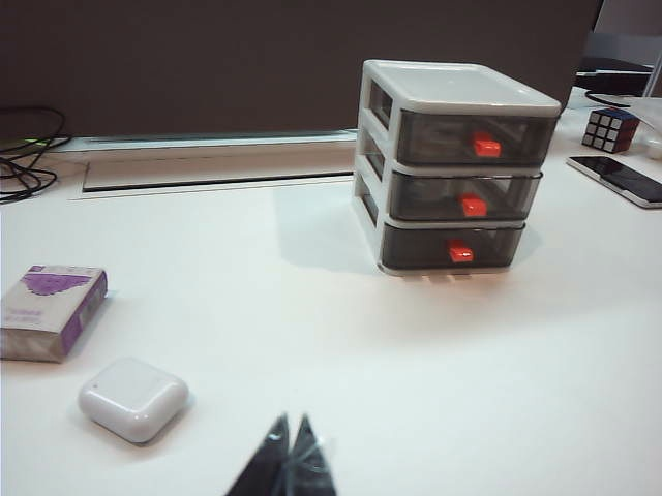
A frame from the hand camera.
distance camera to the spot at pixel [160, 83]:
62 centimetres.
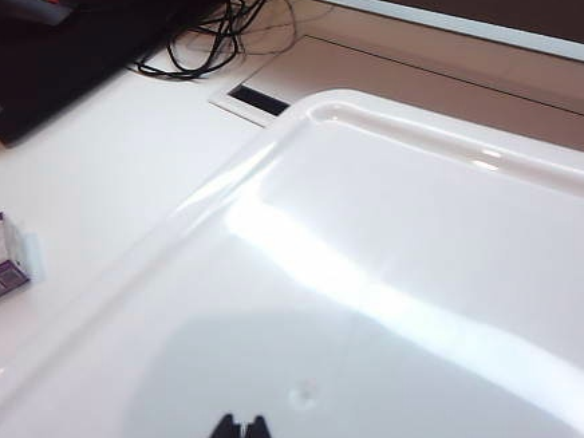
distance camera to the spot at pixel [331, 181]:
34 centimetres.
